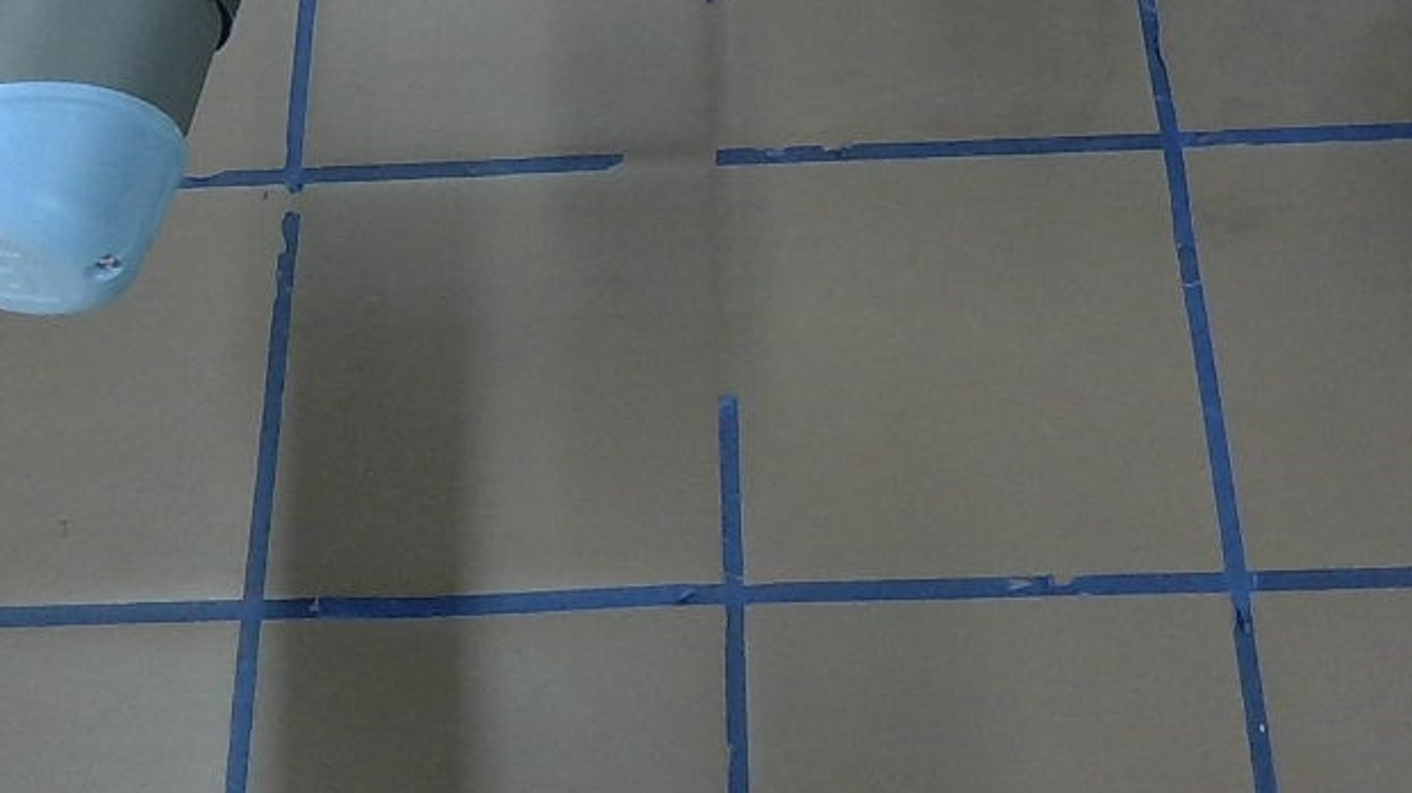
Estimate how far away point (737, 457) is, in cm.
81.0
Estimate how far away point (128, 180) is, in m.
0.437
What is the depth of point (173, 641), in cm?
79.2
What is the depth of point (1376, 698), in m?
0.747
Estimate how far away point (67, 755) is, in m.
0.770
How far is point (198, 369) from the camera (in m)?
0.852
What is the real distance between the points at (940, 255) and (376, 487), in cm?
32.1
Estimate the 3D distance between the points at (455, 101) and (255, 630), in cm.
30.5
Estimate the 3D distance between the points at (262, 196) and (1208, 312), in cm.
51.9
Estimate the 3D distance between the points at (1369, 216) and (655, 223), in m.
0.382
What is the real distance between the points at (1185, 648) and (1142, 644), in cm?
2.0
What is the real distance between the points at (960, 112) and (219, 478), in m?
0.446
